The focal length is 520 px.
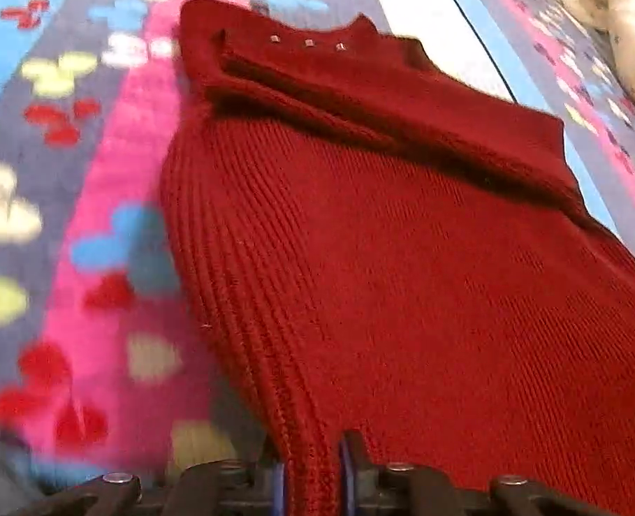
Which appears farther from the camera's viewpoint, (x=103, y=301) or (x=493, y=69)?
(x=493, y=69)

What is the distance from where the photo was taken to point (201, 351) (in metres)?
0.31

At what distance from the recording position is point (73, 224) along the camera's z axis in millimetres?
321

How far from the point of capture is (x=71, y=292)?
0.973 feet

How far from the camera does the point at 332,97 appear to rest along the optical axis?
0.42 m

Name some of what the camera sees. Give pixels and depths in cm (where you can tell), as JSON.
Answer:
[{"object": "red knit sweater", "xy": [402, 282]}, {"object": "flowered bed blanket", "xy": [2, 142], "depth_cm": 33.2}]

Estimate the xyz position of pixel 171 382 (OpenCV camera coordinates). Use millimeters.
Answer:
(-87, 72, 293)

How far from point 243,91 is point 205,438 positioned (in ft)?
0.81

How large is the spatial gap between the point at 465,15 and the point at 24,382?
0.95 meters

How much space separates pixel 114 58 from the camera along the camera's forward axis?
434 mm

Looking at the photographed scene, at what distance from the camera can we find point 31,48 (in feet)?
1.32

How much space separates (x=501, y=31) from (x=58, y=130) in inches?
35.41

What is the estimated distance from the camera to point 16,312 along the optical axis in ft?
0.90

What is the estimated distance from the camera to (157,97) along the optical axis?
42.4cm

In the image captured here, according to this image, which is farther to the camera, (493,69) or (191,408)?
(493,69)

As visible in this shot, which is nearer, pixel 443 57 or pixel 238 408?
pixel 238 408

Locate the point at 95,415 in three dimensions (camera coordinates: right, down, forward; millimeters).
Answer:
(-125, 86, 263)

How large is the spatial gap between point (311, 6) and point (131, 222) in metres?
0.46
